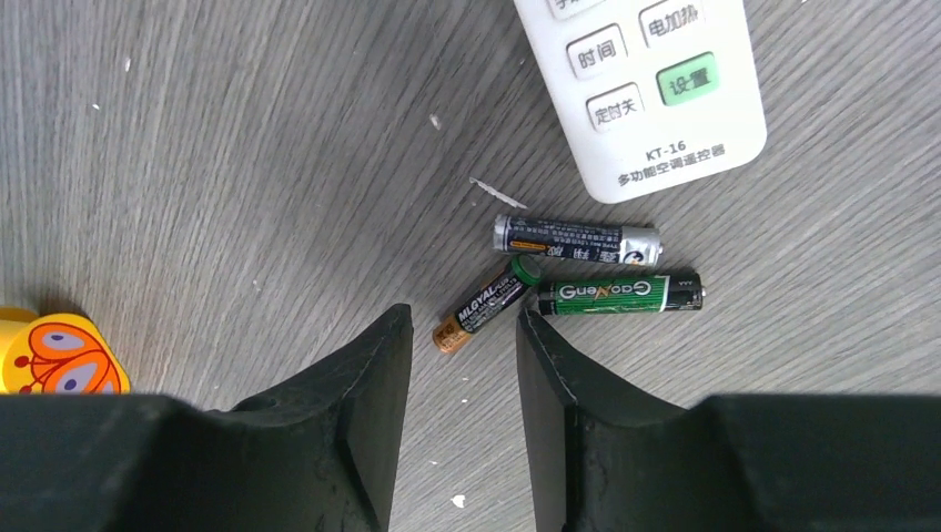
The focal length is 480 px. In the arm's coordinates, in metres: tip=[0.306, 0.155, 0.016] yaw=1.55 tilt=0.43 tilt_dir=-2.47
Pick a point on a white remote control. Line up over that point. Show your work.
White remote control: pixel (645, 61)
Going straight down, the gripper lands at: (463, 321)
Gap right in the picture: about 0.039 m
Gap up in the picture: about 0.079 m
Picture right, in the arm's axes = (cos(yaw), sin(yaw)) = (cos(1.55), sin(1.55)) = (0.021, 1.000)
Picture up, in the arm's axes = (-sin(yaw), cos(yaw)) = (-1.000, 0.021)
Move = gap right * picture right + gap up * picture up = 0.039 * (0.021, 1.000) + 0.079 * (-1.000, 0.021) = (-0.078, 0.041) m
New position = tip + move = (0.306, 0.155) + (-0.078, 0.041) = (0.228, 0.196) m
Distance to move = sqrt((-0.078)^2 + 0.041^2) = 0.088 m
Already lined up (within 0.02 m)? 0.088 >= 0.02, so no
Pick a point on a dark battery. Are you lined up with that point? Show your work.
Dark battery: pixel (651, 293)
Going straight down, the gripper lands at: (463, 321)
Gap right in the picture: about 0.052 m
Gap up in the picture: about 0.021 m
Picture right, in the arm's axes = (cos(yaw), sin(yaw)) = (cos(1.55), sin(1.55)) = (0.021, 1.000)
Picture up, in the arm's axes = (-sin(yaw), cos(yaw)) = (-1.000, 0.021)
Move = gap right * picture right + gap up * picture up = 0.052 * (0.021, 1.000) + 0.021 * (-1.000, 0.021) = (-0.020, 0.052) m
New position = tip + move = (0.306, 0.155) + (-0.020, 0.052) = (0.286, 0.207) m
Distance to move = sqrt((-0.020)^2 + 0.052^2) = 0.056 m
Lined up (within 0.02 m)? 0.056 >= 0.02, so no
